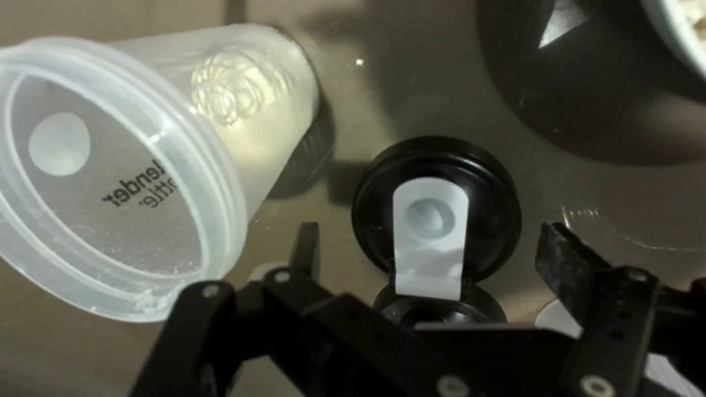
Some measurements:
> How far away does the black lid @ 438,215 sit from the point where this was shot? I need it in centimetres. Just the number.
20.9
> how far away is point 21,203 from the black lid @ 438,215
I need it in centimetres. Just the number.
17.6
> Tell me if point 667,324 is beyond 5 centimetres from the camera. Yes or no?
yes
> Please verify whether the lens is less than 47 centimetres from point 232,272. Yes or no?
yes
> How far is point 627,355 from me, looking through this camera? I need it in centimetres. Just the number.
7.7
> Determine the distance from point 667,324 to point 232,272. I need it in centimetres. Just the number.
27.7
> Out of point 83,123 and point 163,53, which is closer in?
point 163,53
